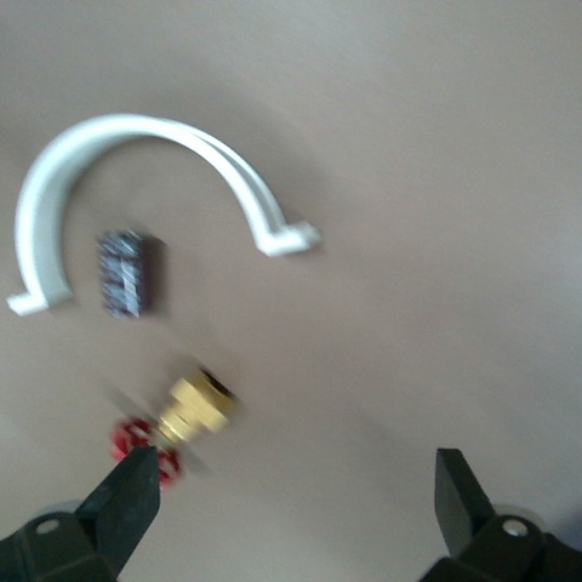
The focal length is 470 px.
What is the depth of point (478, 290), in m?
0.27
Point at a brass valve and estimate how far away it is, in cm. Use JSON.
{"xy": [183, 418], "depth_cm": 29.5}
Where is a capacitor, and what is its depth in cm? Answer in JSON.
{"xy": [126, 273], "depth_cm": 27.1}
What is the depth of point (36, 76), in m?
0.27
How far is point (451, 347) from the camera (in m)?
0.28
